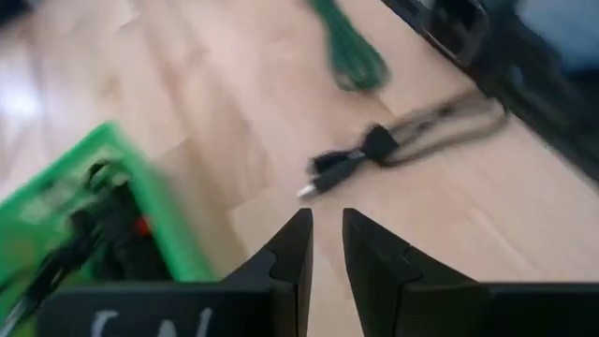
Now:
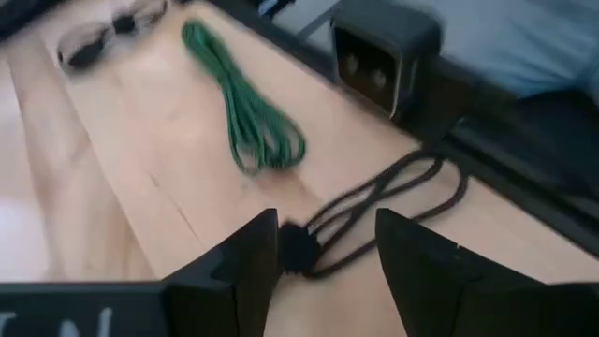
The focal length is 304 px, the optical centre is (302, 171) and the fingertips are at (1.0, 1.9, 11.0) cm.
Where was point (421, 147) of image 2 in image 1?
[478, 88]
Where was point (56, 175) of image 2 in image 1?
[176, 70]
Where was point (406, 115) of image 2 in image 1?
[475, 65]
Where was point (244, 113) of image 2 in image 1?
[343, 46]
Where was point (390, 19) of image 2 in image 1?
out of view
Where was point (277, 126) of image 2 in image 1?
[368, 59]
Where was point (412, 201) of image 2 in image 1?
[463, 126]
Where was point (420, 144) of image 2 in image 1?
[478, 86]
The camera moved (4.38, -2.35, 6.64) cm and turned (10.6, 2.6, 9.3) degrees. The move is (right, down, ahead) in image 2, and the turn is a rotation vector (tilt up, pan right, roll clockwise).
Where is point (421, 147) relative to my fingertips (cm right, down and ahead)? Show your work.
Match in image 1: (478, 88)
Lens distortion: small
Corrected for the turn = (478, 88) rotated by (-10.6, -2.6, -9.3) degrees = (443, 123)
Parallax in y = 123 - 147 = -24 px
Pixels from centre = 123 - 171 = -48 px
Depth = (focal length * move down - pixels from centre * move ahead) / parallax = (304 * (-2.35) - (-48) * 6.64) / (-24) = (-714.4 - (-318.72)) / (-24) = -395.68 / (-24) = 16.5 cm
Right of the camera = (x - centre x) * depth / focal length = (421 - 302) * 16.5 / 304 = 6.5 cm
Down from the camera = (y - centre y) * depth / focal length = (147 - 171) * 16.5 / 304 = -1.3 cm
Offset = (right, down, depth) - fingertips = (6.5, -1.3, 16.5) - (1.0, 1.9, 11.0) = (5.5, -3.2, 5.5) cm
Would closing now pinch that exact spot? no
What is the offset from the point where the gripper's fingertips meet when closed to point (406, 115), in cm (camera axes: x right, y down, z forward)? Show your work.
Match in image 1: (475, 65)
Lens distortion: small
Corrected for the turn = (475, 65) rotated by (-10.6, -2.6, -9.3) degrees = (435, 103)
Parallax in x = 435 - 406 = 29 px
Pixels from centre = 435 - 302 = 133 px
Depth = (focal length * move right - pixels from centre * move ahead) / parallax = (304 * 4.38 - 133 * 6.64) / 29 = (1331.52 - 883.12) / 29 = 448.4 / 29 = 15.5 cm
Right of the camera = (x - centre x) * depth / focal length = (406 - 302) * 15.5 / 304 = 5.3 cm
Down from the camera = (y - centre y) * depth / focal length = (115 - 171) * 15.5 / 304 = -2.9 cm
Offset = (right, down, depth) - fingertips = (5.3, -2.9, 15.5) - (1.0, 1.9, 11.0) = (4.3, -4.8, 4.5) cm
Would closing now pinch that exact spot? no
